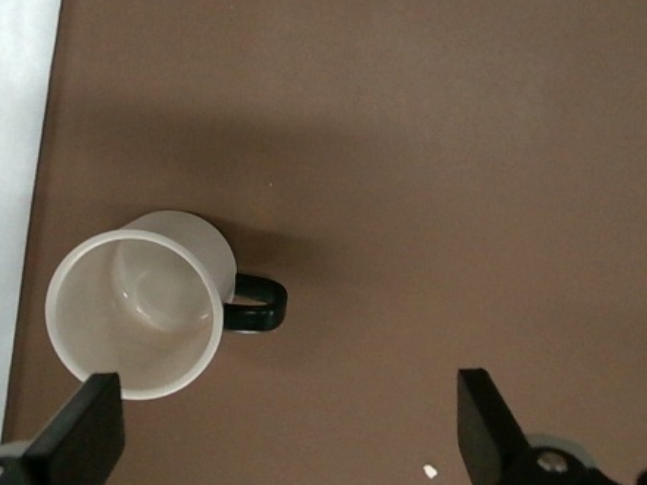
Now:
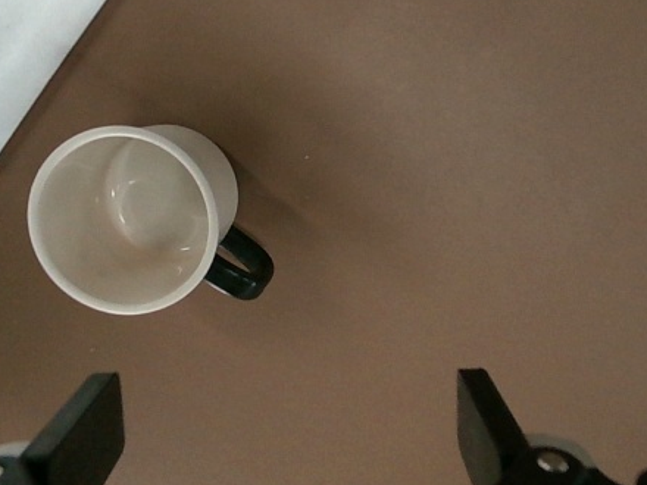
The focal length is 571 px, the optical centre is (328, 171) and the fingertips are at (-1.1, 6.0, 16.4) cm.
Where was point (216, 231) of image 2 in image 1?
[216, 289]
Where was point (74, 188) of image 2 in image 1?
[86, 305]
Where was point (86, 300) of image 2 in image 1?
[138, 395]
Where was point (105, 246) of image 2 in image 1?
[137, 342]
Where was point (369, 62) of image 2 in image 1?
[281, 78]
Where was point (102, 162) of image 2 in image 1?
[102, 272]
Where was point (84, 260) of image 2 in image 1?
[123, 363]
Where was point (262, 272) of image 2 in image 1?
[277, 299]
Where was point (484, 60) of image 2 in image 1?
[376, 26]
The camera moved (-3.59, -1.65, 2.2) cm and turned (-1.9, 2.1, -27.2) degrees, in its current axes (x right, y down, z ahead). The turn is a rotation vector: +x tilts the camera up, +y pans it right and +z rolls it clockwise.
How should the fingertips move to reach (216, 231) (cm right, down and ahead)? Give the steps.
Same point in image 1: (216, 289)
Lens distortion: small
With the camera's turn undone = (216, 289) rotated by (1.9, -2.1, 27.2) degrees = (158, 202)
Disparity in x = 158 - 216 = -58 px
Pixels from centre = 158 - 328 = -170 px
Depth = (focal length * move right - pixels from centre * move ahead) / disparity = (571 * (-3.59) - (-170) * 2.2) / (-58) = (-2049.89 - (-374)) / (-58) = -1675.89 / (-58) = 28.9 cm
Right of the camera = (x - centre x) * depth / focal length = (216 - 328) * 28.9 / 571 = -5.7 cm
Down from the camera = (y - centre y) * depth / focal length = (231 - 171) * 28.9 / 571 = 3.0 cm
Offset = (right, down, depth) - fingertips = (-5.7, 3.0, 28.9) - (-1.1, 6.0, 16.4) = (-4.6, -3.0, 12.5) cm
Between the fingers? no
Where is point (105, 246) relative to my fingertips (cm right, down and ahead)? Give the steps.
Same point in image 1: (137, 342)
Lens distortion: small
With the camera's turn undone = (137, 342) rotated by (1.9, -2.1, 27.2) degrees = (62, 213)
Disparity in x = 62 - 105 = -43 px
Pixels from centre = 62 - 328 = -266 px
Depth = (focal length * move right - pixels from centre * move ahead) / disparity = (571 * (-3.59) - (-266) * 2.2) / (-43) = (-2049.89 - (-585.2)) / (-43) = -1464.69 / (-43) = 34.1 cm
Right of the camera = (x - centre x) * depth / focal length = (105 - 328) * 34.1 / 571 = -13.3 cm
Down from the camera = (y - centre y) * depth / focal length = (246 - 171) * 34.1 / 571 = 4.5 cm
Offset = (right, down, depth) - fingertips = (-13.3, 4.5, 34.1) - (-1.1, 6.0, 16.4) = (-12.2, -1.5, 17.7) cm
Between the fingers? no
